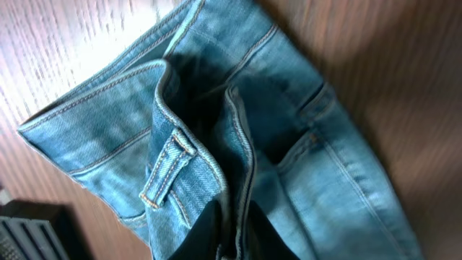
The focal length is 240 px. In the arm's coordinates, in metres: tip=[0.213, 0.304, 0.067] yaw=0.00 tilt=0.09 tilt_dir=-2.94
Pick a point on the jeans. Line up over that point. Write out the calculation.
Jeans: at (207, 120)
Where the gripper would land: (241, 132)
Offset right in the image: about -0.020 m
Offset up in the image: about 0.013 m
Image right, in the arm's axes = (cos(yaw), sin(yaw)) = (cos(0.00), sin(0.00)) = (1.000, 0.000)
Image up, in the arm's axes = (-sin(yaw), cos(yaw)) = (0.000, 1.000)
Move = offset right * image right + offset up * image up = -0.020 * (1.000, 0.000) + 0.013 * (0.000, 1.000) = (-0.020, 0.013) m
Goal = tip + move = (0.213, 0.304) + (-0.020, 0.013) = (0.193, 0.317) m
Distance to move = sqrt((-0.020)^2 + 0.013^2) = 0.024 m
Lined up before moving (within 0.02 m)? 0.024 >= 0.02, so no
